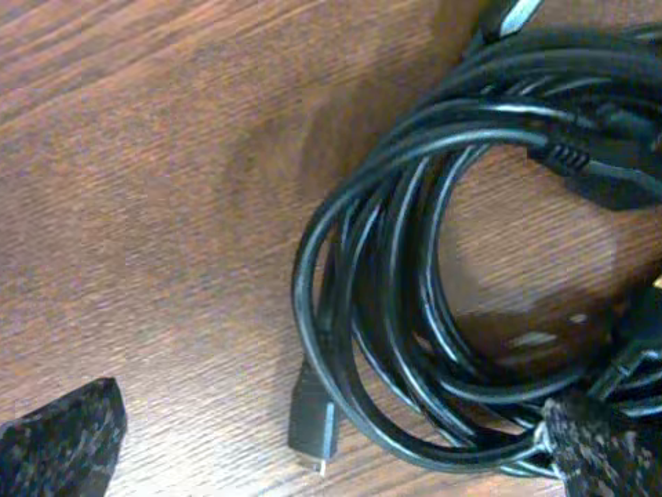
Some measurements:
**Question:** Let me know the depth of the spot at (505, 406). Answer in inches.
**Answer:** 5.1 in.

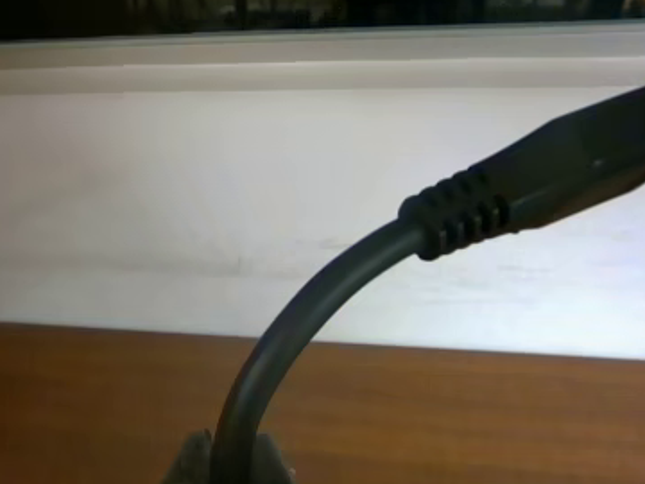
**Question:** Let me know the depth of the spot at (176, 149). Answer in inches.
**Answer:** 22.1 in.

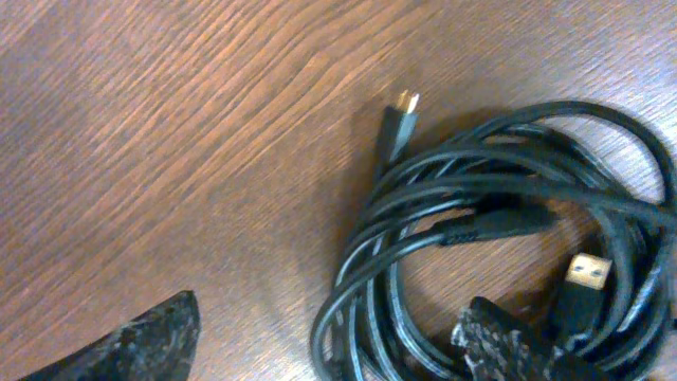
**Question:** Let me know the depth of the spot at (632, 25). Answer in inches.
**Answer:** 5.1 in.

